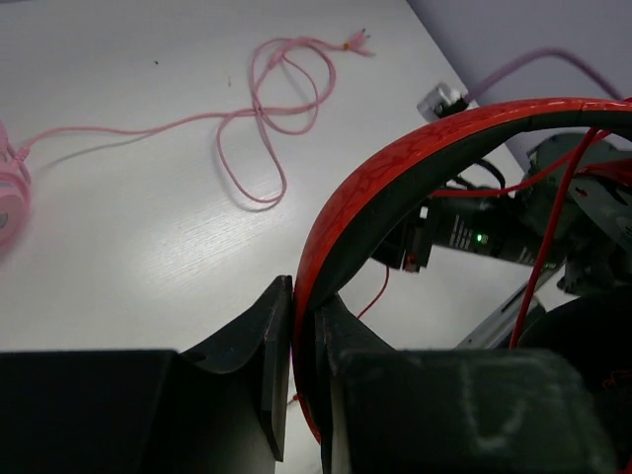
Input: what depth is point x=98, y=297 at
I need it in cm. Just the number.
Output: 41.8
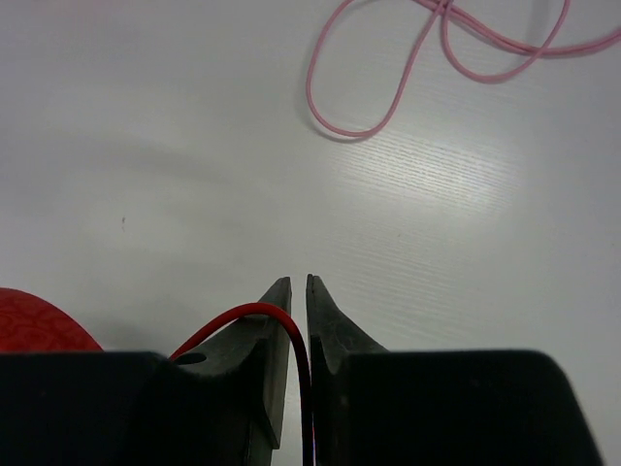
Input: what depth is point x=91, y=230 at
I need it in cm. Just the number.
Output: 34.7
